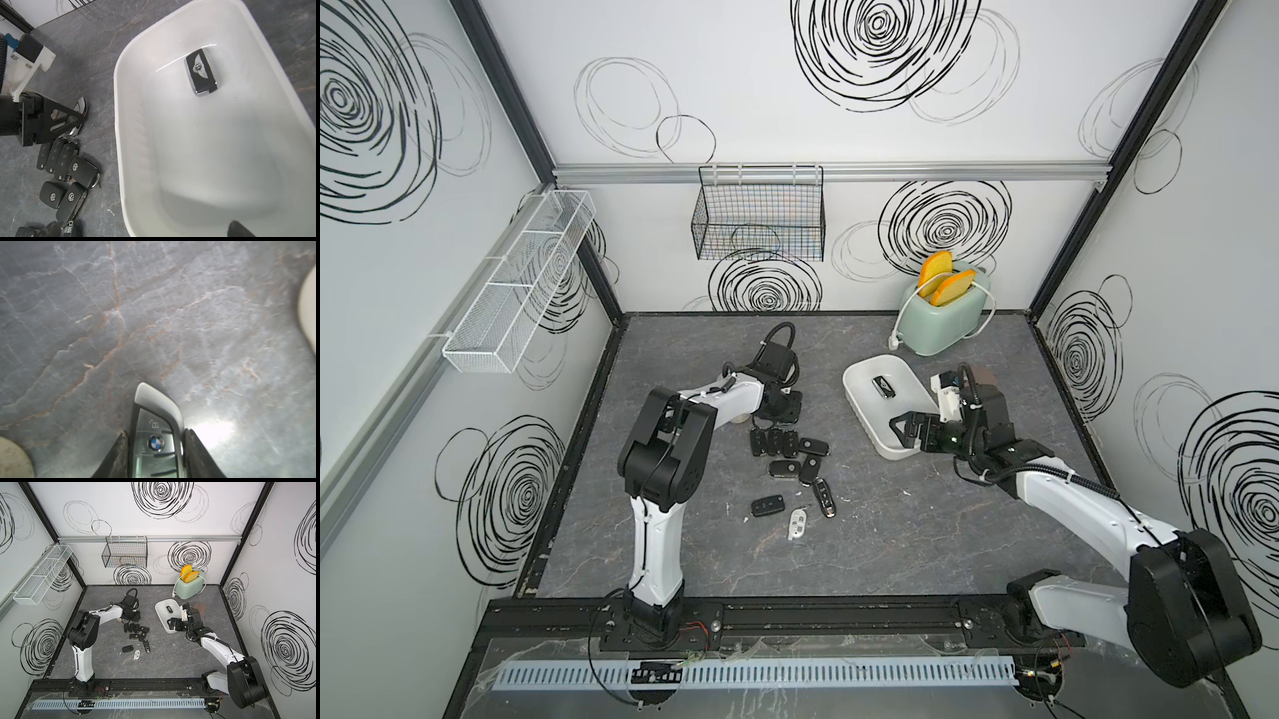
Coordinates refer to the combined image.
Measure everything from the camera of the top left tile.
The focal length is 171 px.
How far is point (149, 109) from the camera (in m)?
0.261
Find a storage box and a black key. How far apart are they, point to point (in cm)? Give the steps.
Storage box: at (138, 148), depth ≈ 22.4 cm
Black key: at (201, 75), depth ≈ 21.8 cm
Offset across the image ≈ 12.0 cm
Depth offset = 22.4 − 21.8 = 0.6 cm
Straight-line distance = √(offset across the image² + depth offset²) = √(12.0² + 0.6²) = 12.0 cm
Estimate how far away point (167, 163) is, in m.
0.224
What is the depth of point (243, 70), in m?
0.210
